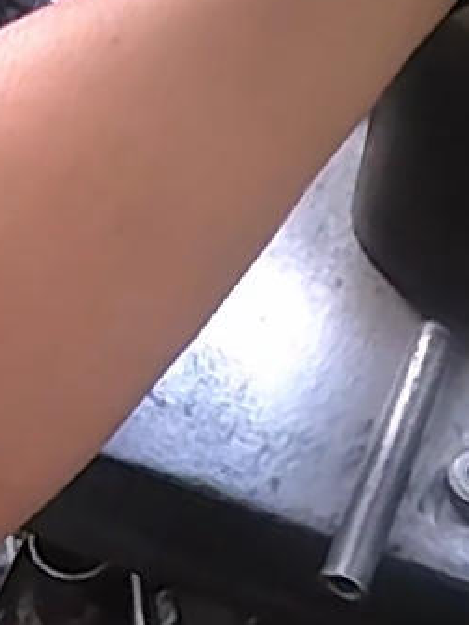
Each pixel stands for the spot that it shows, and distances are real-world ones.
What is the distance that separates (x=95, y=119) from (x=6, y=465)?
7.3 cm

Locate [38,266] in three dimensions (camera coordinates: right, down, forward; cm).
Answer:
(-3.8, -0.9, 20.9)

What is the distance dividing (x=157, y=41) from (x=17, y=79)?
0.035m

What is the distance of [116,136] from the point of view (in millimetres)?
224

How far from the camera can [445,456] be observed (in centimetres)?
51.0

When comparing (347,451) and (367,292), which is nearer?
(347,451)

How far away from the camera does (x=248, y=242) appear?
272 millimetres

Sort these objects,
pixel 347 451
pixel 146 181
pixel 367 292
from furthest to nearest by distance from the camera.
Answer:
pixel 367 292
pixel 347 451
pixel 146 181

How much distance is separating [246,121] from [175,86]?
0.85 inches

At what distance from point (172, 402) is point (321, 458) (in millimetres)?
75

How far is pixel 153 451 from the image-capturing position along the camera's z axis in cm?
50.8

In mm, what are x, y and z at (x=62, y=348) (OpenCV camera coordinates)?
(-34, 7, 214)

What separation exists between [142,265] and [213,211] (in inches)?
1.11

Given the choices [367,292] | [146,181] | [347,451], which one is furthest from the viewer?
[367,292]

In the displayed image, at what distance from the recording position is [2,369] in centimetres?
20.4

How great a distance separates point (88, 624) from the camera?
33.95 inches

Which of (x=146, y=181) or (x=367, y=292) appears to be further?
(x=367, y=292)

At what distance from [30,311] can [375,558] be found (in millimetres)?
295

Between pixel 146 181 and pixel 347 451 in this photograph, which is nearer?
pixel 146 181

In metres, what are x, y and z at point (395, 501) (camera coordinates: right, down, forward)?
(0.069, 0.082, 0.485)

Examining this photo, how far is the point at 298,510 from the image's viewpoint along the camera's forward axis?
0.500 m

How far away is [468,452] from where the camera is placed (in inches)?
19.82

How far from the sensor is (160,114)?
0.233 metres
